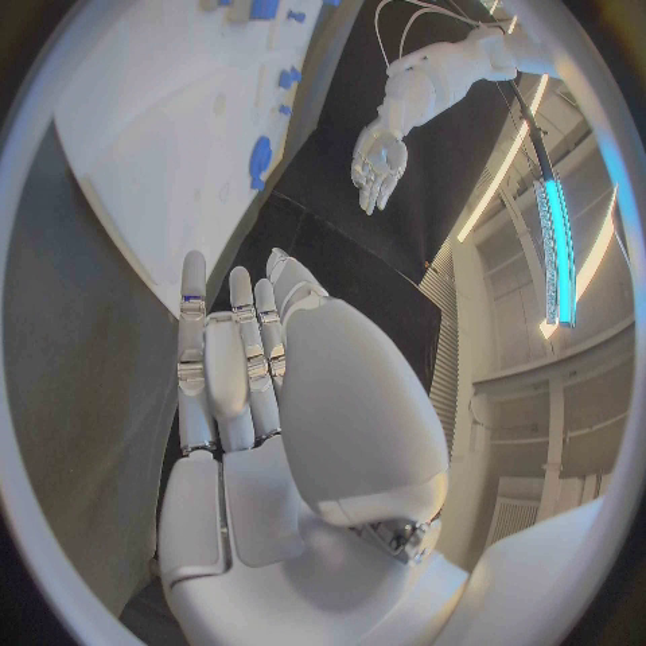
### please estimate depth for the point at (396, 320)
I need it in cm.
106.5 cm.

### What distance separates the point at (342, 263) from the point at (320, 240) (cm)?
15.4 cm.

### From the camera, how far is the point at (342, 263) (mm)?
974 mm.

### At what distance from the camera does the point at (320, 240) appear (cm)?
94.2 cm.

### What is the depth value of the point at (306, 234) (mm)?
910 mm.

